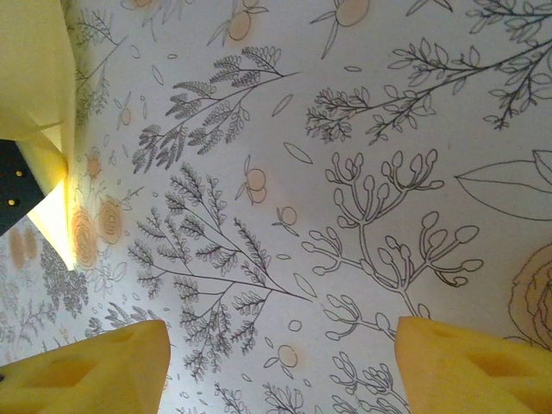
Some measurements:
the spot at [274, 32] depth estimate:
5 in
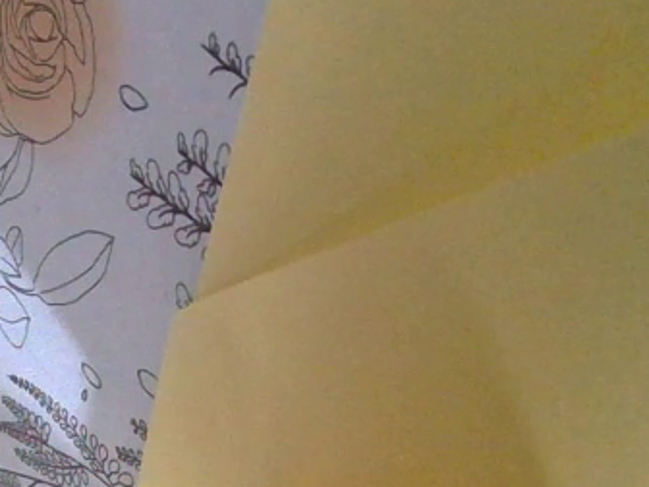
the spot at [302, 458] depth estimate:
3 in
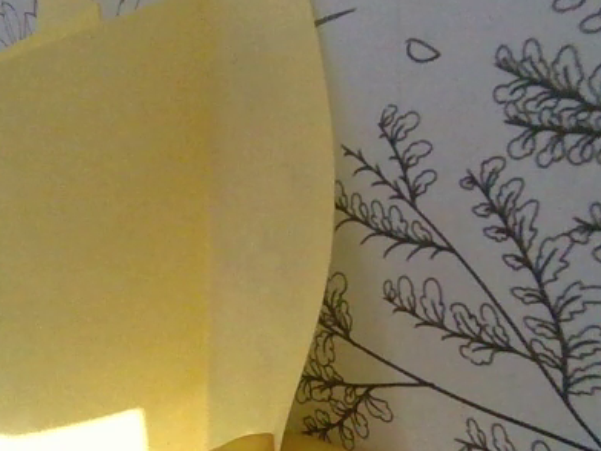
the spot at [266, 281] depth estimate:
3 in
